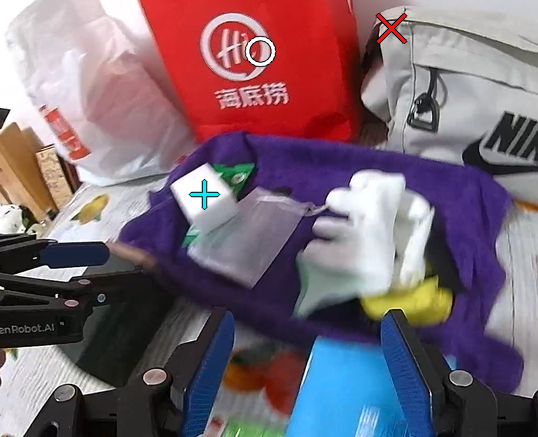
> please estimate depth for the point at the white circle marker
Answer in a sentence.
Its depth is about 31.8 centimetres.
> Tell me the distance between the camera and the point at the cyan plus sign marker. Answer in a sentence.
I'd estimate 33.2 centimetres.
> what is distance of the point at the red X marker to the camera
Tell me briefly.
Depth: 26.1 centimetres.
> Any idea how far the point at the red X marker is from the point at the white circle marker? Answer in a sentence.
That's roughly 14.0 centimetres.
